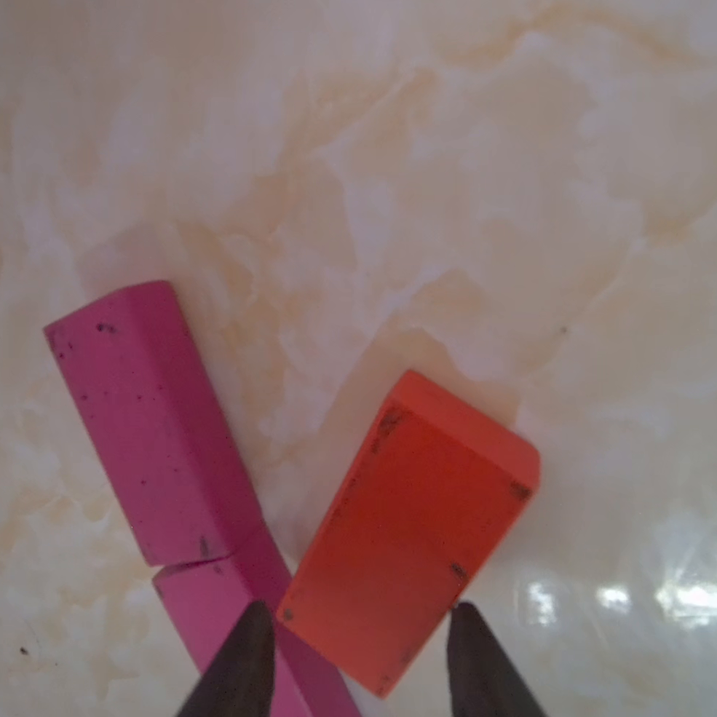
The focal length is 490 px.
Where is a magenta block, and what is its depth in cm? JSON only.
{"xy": [121, 344], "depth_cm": 10.5}
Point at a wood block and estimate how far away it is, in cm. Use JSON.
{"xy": [441, 484], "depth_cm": 8.4}
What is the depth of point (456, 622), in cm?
8.9
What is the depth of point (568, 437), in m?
0.09
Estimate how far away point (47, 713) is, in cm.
18.4
